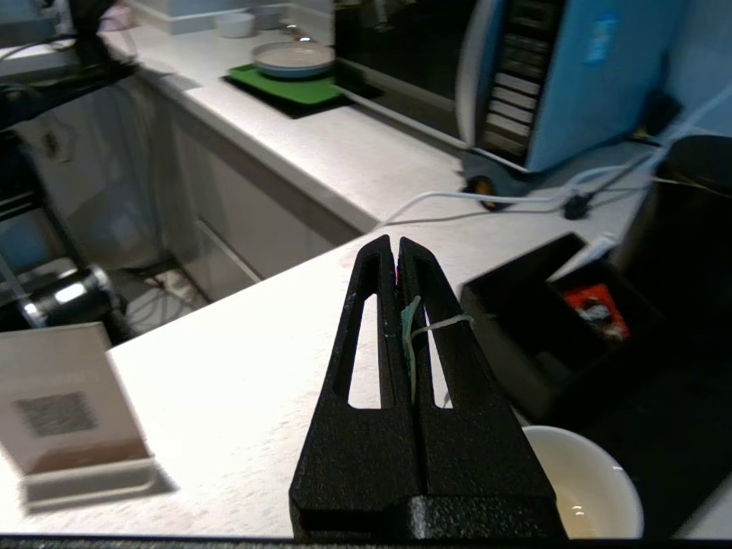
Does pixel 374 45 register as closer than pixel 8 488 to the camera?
No

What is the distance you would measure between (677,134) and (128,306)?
1374 mm

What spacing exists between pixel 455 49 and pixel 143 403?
0.632 meters

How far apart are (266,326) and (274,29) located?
1.217 m

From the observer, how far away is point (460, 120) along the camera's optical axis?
760mm

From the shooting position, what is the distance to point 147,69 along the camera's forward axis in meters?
1.196

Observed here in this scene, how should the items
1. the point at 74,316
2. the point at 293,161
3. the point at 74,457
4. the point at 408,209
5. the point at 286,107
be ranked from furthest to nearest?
the point at 74,316 → the point at 286,107 → the point at 293,161 → the point at 408,209 → the point at 74,457

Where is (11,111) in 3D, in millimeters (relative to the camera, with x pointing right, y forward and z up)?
(-750, 1026, 344)

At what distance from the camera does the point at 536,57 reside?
0.647 meters

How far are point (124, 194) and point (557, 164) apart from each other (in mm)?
1418

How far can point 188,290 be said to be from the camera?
1.726 meters

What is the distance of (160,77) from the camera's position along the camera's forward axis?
1.155 metres

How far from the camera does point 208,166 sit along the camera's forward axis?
3.927ft

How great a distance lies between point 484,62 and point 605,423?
1.627 ft

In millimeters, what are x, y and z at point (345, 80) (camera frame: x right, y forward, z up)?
(-39, 960, 373)

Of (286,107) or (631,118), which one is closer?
(631,118)

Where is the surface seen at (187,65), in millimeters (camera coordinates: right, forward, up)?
(-436, 1204, 510)

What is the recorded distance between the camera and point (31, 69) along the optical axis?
1114 millimetres

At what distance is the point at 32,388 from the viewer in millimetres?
323

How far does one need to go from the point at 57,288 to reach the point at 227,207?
42.5 cm

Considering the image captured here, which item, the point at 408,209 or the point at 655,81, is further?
the point at 655,81

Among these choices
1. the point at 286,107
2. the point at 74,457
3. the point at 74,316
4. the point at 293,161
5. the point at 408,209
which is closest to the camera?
the point at 74,457

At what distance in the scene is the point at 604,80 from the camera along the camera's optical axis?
28.86 inches
